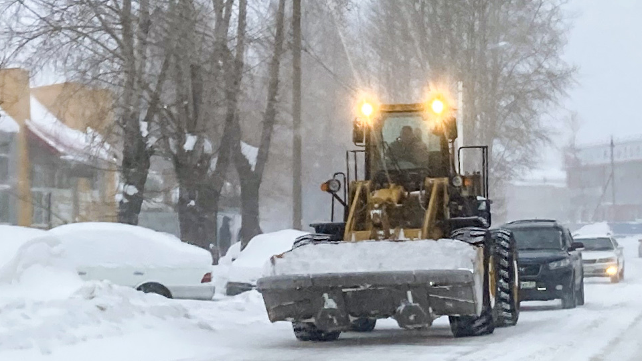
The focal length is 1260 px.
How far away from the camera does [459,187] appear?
1691 centimetres

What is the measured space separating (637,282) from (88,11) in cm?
1606

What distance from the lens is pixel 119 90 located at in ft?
93.5

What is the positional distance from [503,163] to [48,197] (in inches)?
730

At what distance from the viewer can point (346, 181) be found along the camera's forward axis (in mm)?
16789

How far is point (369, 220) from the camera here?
642 inches

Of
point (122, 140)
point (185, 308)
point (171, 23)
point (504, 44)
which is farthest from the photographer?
point (504, 44)

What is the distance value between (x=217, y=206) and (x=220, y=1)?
5270mm

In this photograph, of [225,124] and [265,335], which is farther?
[225,124]

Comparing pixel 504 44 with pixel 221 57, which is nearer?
pixel 221 57

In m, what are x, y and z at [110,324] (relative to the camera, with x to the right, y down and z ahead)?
(-2.34, 1.60, 14.51)

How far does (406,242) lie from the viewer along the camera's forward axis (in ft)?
48.8

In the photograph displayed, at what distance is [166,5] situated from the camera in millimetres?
28044

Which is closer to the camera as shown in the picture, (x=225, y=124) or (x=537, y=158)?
(x=225, y=124)

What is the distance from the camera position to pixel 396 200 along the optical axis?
16.4 m

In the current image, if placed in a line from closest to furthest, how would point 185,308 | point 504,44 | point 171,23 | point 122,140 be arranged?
1. point 185,308
2. point 171,23
3. point 122,140
4. point 504,44

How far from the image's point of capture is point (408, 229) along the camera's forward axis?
53.5 ft

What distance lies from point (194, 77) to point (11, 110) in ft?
57.3

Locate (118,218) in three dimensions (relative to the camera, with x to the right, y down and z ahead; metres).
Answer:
(-4.60, 0.84, 29.48)

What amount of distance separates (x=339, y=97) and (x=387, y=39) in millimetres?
11637

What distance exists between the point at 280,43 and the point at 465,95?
63.2 ft

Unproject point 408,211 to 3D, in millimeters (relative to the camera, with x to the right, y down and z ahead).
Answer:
(1157, 408, 16652)

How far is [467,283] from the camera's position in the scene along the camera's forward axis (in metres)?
14.4
